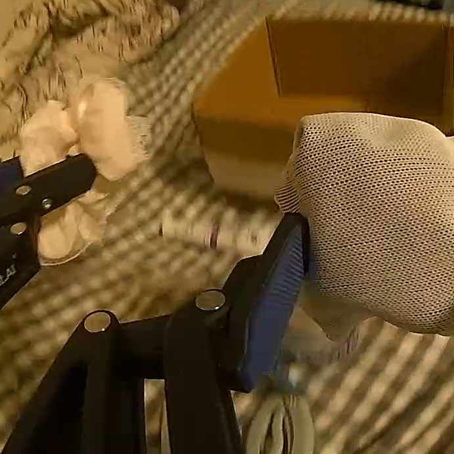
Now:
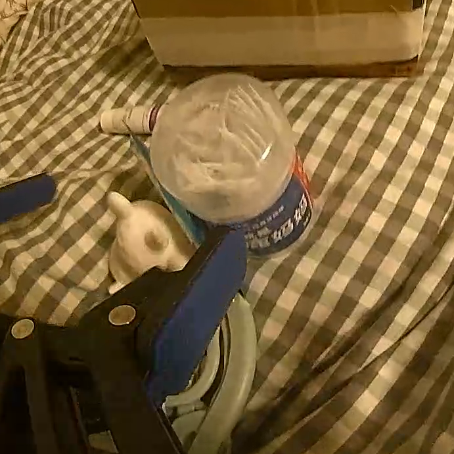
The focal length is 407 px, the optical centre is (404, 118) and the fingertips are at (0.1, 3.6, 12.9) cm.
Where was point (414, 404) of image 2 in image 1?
out of view
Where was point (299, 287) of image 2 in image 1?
[346, 393]
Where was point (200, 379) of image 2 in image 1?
out of view
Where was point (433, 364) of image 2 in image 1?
[446, 451]
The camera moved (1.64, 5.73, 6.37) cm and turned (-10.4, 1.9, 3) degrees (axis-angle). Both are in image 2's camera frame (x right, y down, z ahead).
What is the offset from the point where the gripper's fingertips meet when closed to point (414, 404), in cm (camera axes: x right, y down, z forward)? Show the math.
Match in image 1: out of view, so can't triangulate
Estimated depth: about 15.0 cm
Right of the camera: about 0.4 cm
Down from the camera: about 12.9 cm
From the fingertips = (right, down, depth) - fingertips = (0.4, 12.9, 15.0) - (0.1, 3.6, 12.9) = (0.3, 9.3, 2.1) cm
Between the fingers? no
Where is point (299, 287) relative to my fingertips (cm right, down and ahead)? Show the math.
Match in image 1: (346, 393)
Lens distortion: large, but it mostly cancels out here
Without the rotation = (346, 393) rotated by (10.4, -1.9, -3) degrees = (350, 300)
Disparity in x = 350 - 299 = 51 px
Pixels from centre = 350 - 404 = -54 px
Depth = (focal length * move right - pixels from centre * move ahead) / disparity = (407 * 1.64 - (-54) * 6.37) / 51 = (667.48 - (-343.98)) / 51 = 1011.46 / 51 = 19.8 cm
Right of the camera: about -5.6 cm
Down from the camera: about 9.0 cm
From the fingertips = (right, down, depth) - fingertips = (-5.6, 9.0, 19.8) - (0.1, 3.6, 12.9) = (-5.7, 5.4, 6.9) cm
Between the fingers? no
